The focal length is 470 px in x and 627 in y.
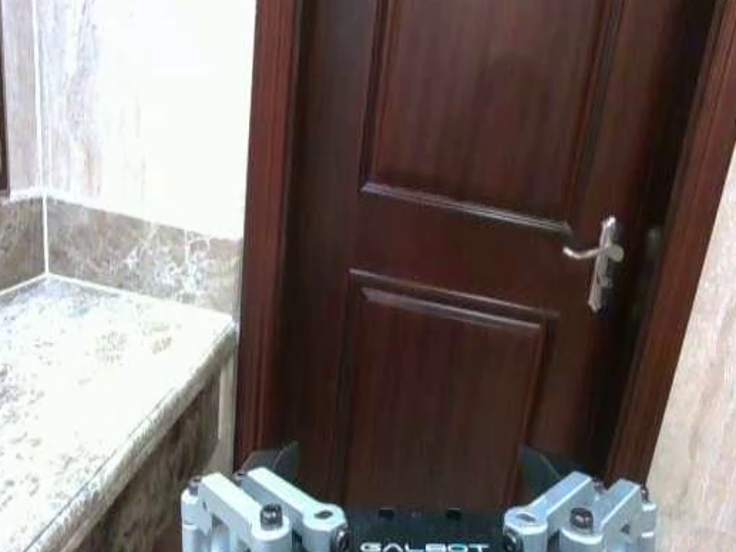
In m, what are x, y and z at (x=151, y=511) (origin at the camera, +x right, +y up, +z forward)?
(-0.316, -0.258, 0.671)

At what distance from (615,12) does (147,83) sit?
2.847 ft

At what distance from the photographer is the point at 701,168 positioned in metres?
0.776

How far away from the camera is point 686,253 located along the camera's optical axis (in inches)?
31.47

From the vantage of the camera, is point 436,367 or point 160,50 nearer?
point 160,50

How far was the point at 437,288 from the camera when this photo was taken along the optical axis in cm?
96.6

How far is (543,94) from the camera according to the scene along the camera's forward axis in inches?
34.58

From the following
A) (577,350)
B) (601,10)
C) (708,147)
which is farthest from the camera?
(577,350)

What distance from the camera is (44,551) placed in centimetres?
42.5

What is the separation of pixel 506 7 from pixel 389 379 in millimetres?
598

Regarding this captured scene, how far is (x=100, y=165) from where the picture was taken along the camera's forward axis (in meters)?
0.909

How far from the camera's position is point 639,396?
0.847 meters

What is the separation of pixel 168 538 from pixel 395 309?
0.520m

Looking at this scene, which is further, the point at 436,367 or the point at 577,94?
the point at 436,367

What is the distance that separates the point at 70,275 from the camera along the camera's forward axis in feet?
3.048

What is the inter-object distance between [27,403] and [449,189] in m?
0.721

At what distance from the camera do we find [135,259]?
92.0 centimetres

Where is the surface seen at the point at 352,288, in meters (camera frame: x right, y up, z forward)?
(-0.034, -0.020, 0.975)

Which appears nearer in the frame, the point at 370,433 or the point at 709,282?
the point at 709,282

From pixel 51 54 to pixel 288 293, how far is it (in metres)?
0.537

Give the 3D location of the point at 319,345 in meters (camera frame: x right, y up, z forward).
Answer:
(-0.106, -0.112, 1.001)

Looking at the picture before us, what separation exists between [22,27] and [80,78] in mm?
108

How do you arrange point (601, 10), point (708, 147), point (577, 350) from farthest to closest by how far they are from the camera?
1. point (577, 350)
2. point (601, 10)
3. point (708, 147)
